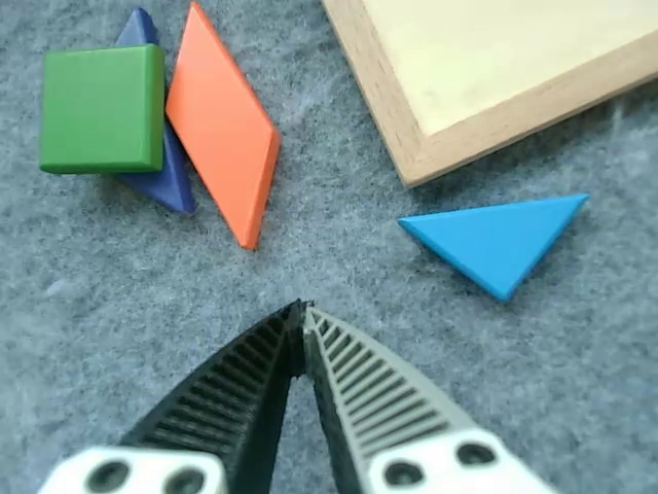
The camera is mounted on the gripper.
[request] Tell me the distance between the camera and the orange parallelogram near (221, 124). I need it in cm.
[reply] 12.9
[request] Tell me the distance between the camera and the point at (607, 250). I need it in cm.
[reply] 11.5
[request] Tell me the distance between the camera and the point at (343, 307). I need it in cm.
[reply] 12.7
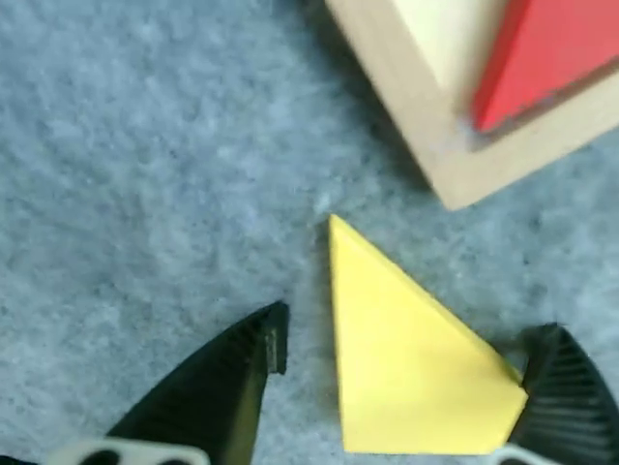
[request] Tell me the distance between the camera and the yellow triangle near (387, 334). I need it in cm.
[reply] 11.0
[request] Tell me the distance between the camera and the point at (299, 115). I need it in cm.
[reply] 8.9
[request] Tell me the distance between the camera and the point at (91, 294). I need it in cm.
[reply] 11.7
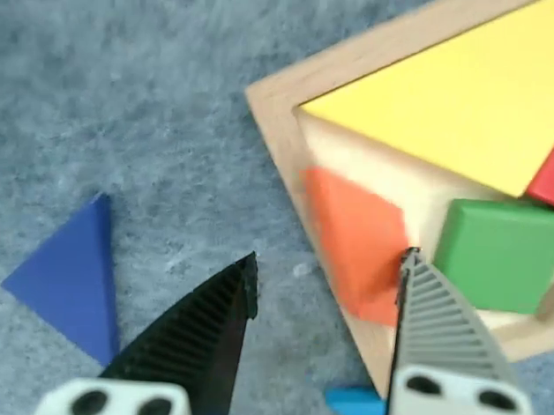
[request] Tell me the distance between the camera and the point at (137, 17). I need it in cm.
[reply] 10.5
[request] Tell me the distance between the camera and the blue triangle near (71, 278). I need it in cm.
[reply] 12.5
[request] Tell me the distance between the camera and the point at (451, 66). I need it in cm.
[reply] 9.8
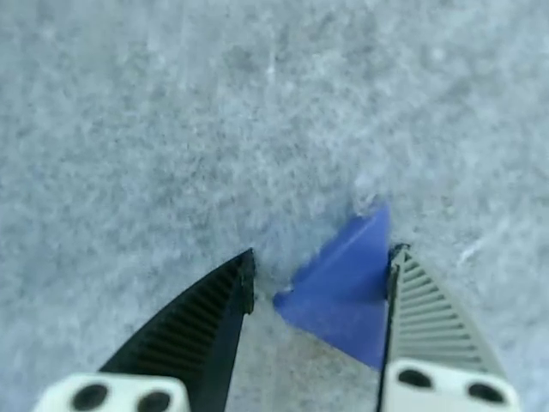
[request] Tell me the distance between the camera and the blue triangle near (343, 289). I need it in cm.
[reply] 11.6
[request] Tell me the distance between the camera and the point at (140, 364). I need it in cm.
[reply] 8.2
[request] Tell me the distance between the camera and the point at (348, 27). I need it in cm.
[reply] 8.5
